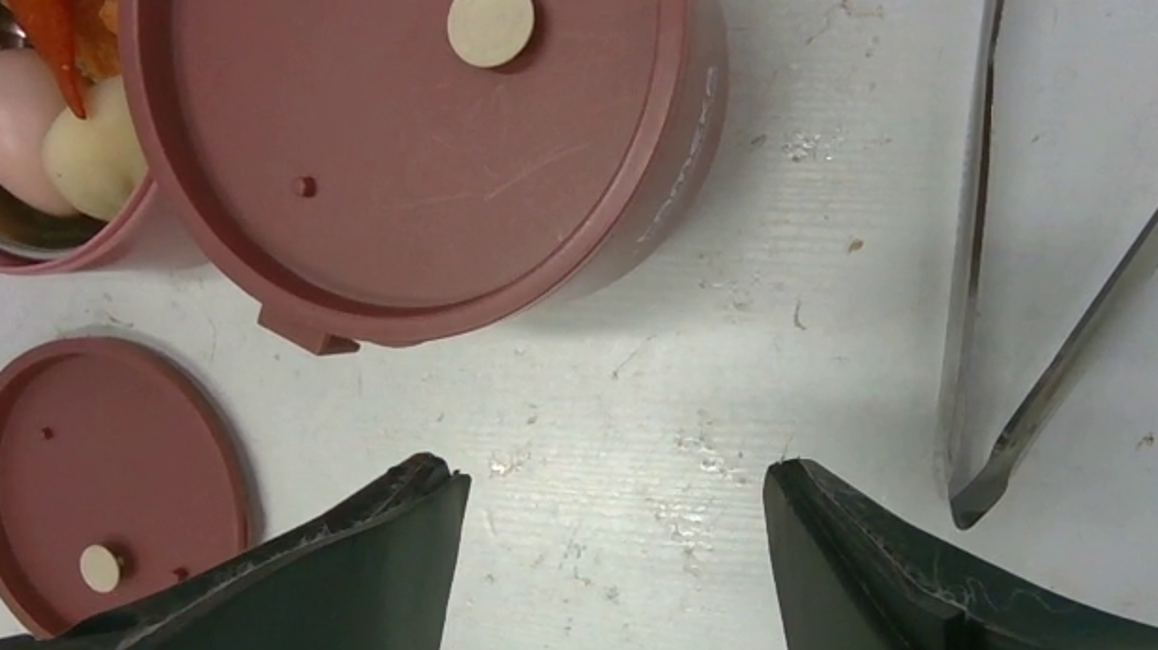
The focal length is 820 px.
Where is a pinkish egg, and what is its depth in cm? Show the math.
Location: (10, 98)
Edge pixels: (5, 50), (21, 199)
Apparent size = sqrt((21 - 5)^2 + (199 - 50)^2) = 150 px
True size ≈ 5.1 cm
Distance from the camera = focal length * true size / apparent size = 820 * 5.1 / 150 = 27.9 cm
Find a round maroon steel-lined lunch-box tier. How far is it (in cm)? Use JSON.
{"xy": [430, 135], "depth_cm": 19.5}
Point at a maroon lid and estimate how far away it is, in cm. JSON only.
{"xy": [401, 182], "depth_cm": 19.8}
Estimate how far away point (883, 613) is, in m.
0.085
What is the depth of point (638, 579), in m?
0.296
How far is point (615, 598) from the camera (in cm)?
29.9
